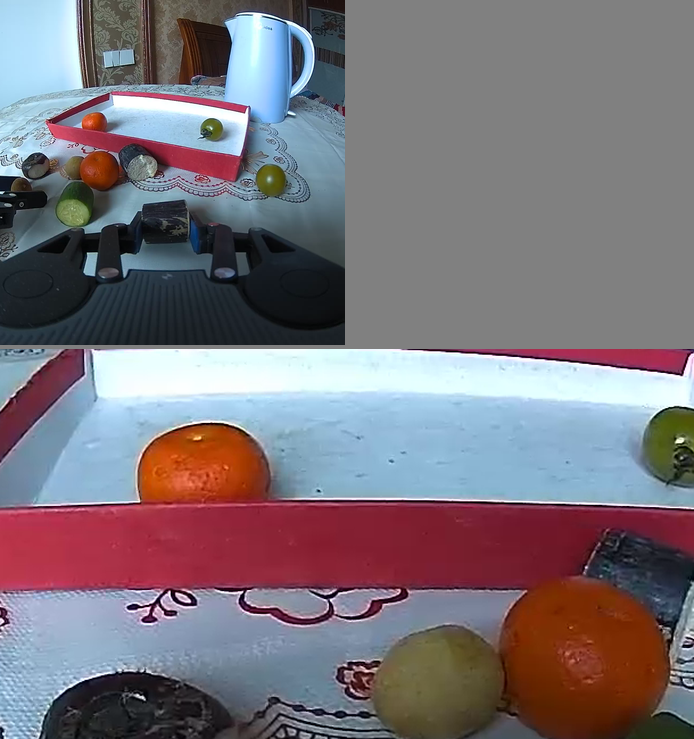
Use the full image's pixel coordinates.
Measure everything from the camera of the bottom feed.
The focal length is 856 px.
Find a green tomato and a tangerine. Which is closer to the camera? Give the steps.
Green tomato: pixel (682, 446), depth ~ 30.7 cm
Tangerine: pixel (205, 463), depth ~ 26.8 cm
Compare the depths: 26.8 < 30.7
Answer: tangerine
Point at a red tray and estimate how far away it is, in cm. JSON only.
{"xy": [421, 557], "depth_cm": 25.1}
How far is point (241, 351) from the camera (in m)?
0.394
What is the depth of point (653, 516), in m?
0.237
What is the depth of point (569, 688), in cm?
19.0
